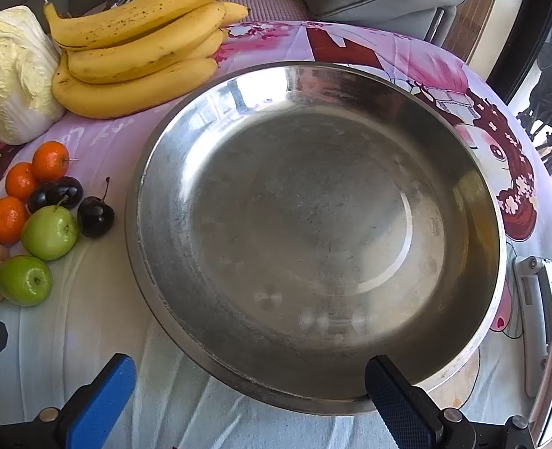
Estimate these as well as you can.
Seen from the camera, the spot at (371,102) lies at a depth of 204 mm.
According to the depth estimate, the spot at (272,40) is 288 mm from the camera.
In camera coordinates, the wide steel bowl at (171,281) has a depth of 129 mm.
